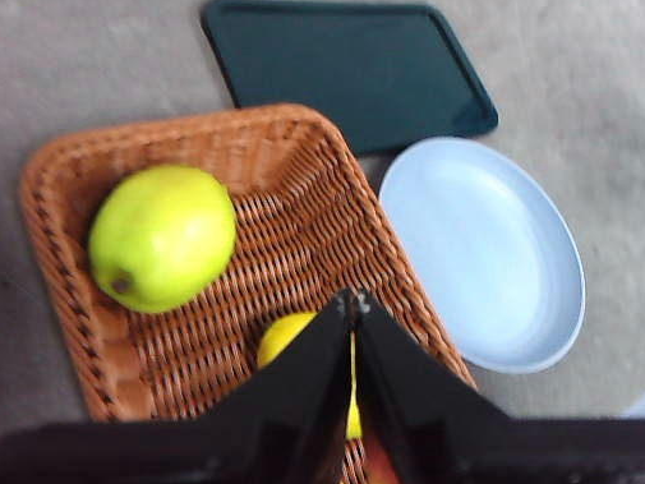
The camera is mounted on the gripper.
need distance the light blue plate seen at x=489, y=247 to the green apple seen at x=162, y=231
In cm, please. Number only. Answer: 30.4
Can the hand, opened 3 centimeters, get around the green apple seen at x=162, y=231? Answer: No
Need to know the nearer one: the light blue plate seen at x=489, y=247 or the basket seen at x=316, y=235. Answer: basket
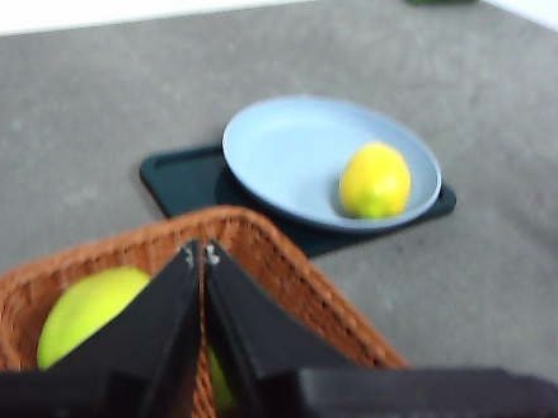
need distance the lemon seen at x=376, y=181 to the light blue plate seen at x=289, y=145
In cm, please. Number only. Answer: 13.8
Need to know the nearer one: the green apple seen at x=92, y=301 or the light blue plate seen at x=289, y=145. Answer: green apple
